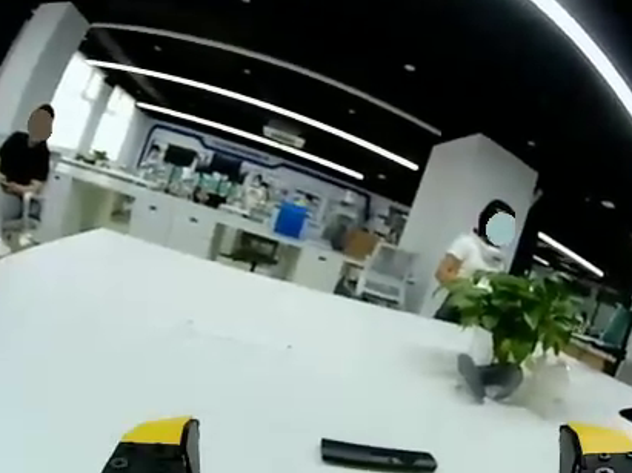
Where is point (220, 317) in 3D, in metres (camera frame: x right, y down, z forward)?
(-0.207, 0.165, 0.656)

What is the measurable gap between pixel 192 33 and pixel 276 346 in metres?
3.805

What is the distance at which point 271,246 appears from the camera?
378.3 centimetres

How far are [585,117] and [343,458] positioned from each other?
281.2cm

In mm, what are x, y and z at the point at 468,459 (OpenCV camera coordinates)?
(200, 317, 341)

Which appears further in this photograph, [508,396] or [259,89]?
[259,89]

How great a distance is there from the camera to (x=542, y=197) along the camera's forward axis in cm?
320.2

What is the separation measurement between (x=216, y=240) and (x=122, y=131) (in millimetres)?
3611

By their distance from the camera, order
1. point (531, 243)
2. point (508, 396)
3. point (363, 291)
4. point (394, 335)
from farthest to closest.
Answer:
point (531, 243), point (363, 291), point (394, 335), point (508, 396)

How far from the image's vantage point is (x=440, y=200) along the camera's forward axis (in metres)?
3.360

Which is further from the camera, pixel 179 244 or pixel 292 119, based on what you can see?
pixel 292 119

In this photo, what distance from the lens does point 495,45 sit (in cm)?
172.6

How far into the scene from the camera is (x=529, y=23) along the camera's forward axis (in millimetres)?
1356

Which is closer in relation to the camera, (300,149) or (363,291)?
(363,291)

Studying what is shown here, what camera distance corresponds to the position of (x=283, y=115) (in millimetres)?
5037

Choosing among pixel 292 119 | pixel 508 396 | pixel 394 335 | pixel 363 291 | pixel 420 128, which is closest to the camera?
pixel 508 396

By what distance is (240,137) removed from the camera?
17.296 ft

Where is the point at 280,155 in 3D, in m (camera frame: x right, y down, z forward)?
(-0.620, -1.337, 5.304)

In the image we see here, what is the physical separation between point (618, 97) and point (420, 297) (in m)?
2.504

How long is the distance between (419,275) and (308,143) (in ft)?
9.759

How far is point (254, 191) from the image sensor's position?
525.5cm

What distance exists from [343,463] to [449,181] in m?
3.407

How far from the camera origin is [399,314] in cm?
121.9
